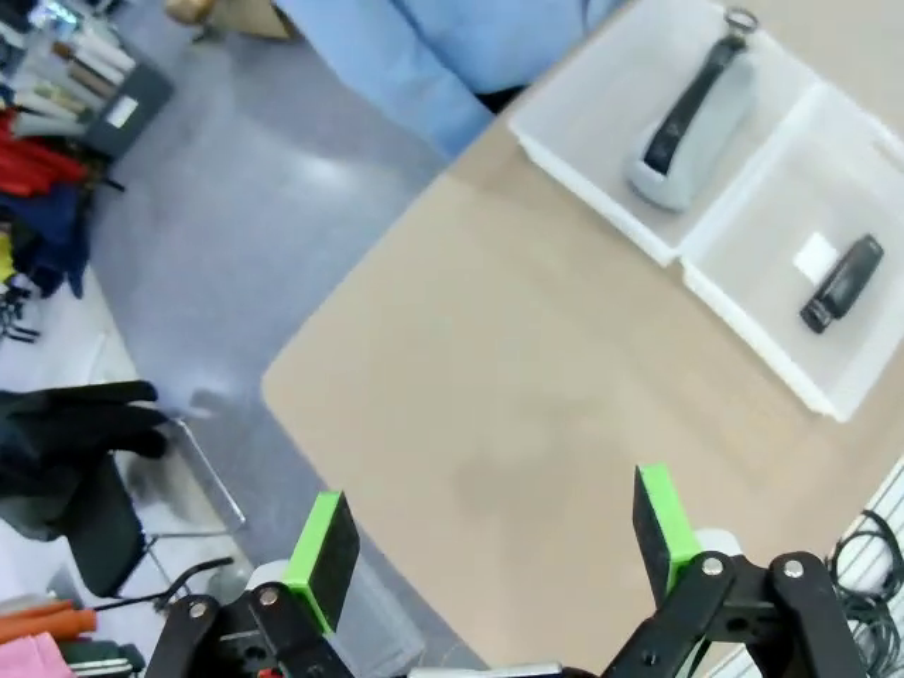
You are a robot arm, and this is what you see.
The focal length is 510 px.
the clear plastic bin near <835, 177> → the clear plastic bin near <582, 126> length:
304 mm
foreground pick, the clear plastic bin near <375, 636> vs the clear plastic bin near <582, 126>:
the clear plastic bin near <582, 126>
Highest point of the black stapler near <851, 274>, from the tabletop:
59 mm
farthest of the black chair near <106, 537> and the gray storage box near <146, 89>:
the gray storage box
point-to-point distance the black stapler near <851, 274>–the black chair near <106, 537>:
1870 mm
